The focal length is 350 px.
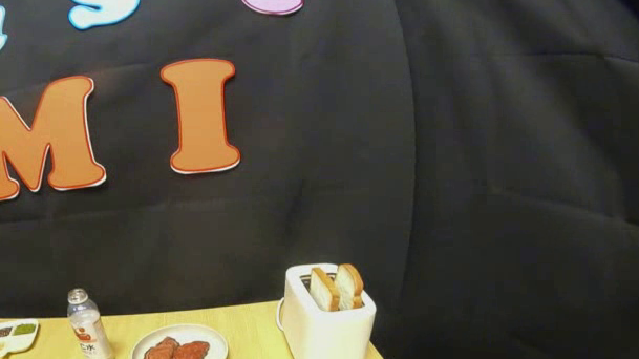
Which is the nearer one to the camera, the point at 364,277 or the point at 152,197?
the point at 152,197

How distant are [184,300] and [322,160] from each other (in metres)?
0.547

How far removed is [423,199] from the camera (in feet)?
2.862

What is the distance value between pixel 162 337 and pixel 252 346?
205mm

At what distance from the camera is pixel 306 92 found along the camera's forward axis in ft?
2.609

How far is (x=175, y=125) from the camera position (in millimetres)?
707

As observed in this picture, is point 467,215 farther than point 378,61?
No

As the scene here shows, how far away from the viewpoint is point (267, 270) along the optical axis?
0.832 m

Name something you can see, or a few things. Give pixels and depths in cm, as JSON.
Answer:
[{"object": "bottle", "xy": [86, 328], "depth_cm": 44.3}, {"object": "toaster", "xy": [325, 328], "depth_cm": 46.2}]

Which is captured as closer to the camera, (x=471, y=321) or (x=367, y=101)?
(x=471, y=321)

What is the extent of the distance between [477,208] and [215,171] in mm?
621

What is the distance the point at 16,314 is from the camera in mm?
595

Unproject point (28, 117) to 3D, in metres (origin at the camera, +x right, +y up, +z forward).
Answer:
(-0.651, 0.218, 0.564)

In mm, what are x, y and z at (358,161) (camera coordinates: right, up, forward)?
(101, 55, 859)

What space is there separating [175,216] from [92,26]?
1.939 feet

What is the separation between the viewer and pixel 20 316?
0.603 meters

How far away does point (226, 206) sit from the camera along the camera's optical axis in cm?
77.3

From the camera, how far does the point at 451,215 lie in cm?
79.3
